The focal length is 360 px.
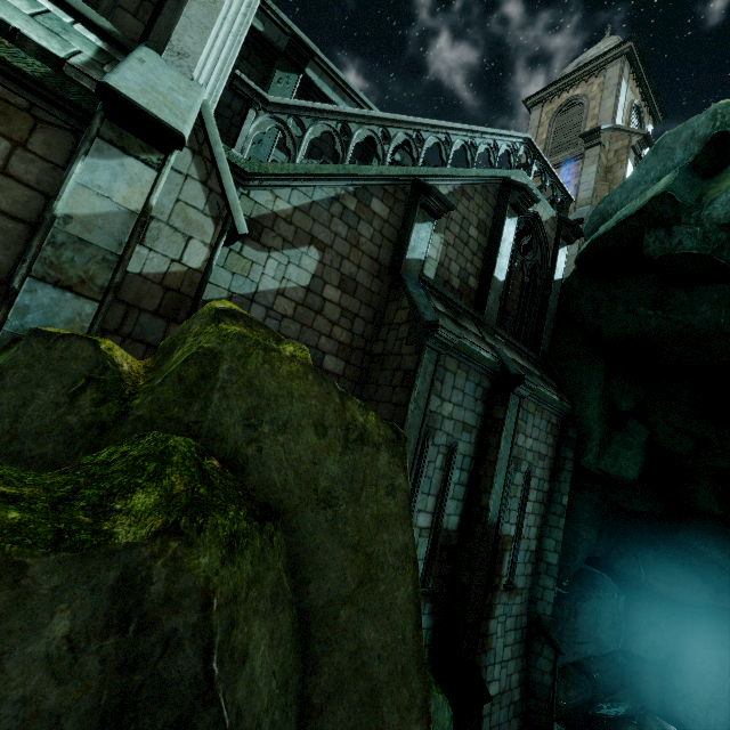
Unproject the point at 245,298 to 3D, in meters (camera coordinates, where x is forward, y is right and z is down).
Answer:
(6.25, -2.04, -1.14)

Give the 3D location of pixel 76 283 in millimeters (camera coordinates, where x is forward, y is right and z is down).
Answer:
(3506, -2766, -783)

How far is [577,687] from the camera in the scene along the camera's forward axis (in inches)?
556

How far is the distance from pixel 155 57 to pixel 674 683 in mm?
23051

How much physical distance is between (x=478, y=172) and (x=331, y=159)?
408cm

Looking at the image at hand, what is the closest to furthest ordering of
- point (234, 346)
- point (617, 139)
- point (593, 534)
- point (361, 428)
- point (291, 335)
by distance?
1. point (234, 346)
2. point (361, 428)
3. point (291, 335)
4. point (593, 534)
5. point (617, 139)

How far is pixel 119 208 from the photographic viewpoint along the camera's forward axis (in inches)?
146

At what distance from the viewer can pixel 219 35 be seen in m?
5.11

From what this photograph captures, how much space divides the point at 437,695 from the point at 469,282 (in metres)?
8.71

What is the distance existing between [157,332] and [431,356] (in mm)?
4470

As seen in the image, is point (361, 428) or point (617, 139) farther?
point (617, 139)

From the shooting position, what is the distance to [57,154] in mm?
3664

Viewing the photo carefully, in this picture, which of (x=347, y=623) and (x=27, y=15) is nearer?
(x=347, y=623)

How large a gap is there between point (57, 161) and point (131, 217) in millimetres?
857

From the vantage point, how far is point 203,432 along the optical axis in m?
2.14

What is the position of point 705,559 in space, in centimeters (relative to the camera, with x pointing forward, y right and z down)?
(1286, 1200, 685)

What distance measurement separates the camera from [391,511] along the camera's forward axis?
2.69 m

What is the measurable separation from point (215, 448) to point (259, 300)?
466 centimetres

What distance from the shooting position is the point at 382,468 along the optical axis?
2.82 m

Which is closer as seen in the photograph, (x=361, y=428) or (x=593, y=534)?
(x=361, y=428)

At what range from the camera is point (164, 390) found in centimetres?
232

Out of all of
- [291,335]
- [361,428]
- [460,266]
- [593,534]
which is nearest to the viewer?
[361,428]

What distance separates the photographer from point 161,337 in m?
4.85
